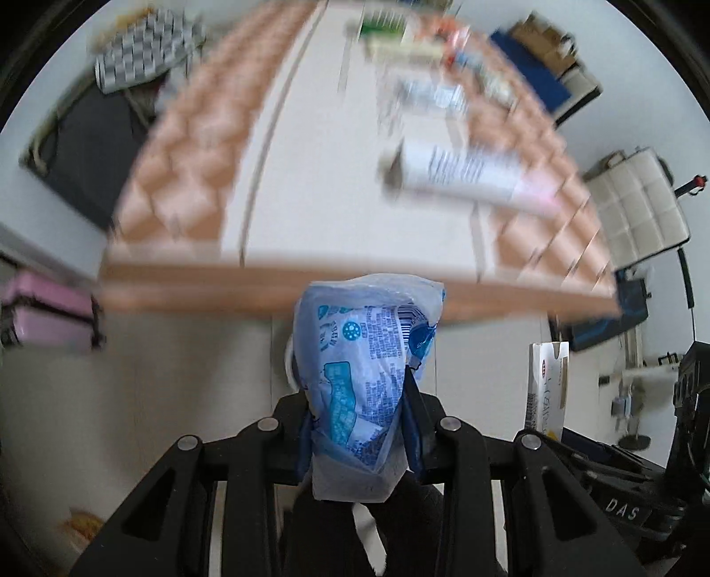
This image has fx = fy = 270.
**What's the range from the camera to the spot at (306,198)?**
About 230 millimeters

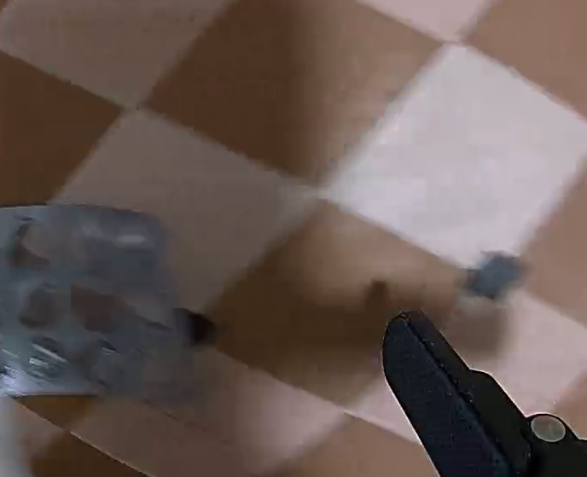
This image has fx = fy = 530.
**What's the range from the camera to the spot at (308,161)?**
About 133 millimeters

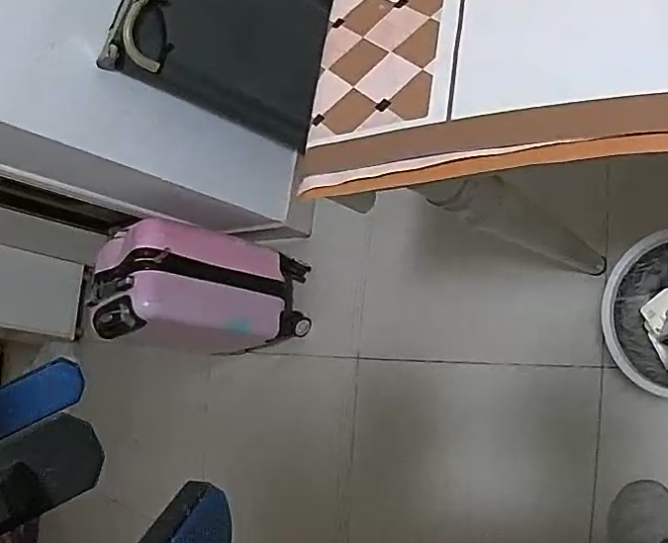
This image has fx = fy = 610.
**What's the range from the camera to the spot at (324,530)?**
About 1402 millimeters

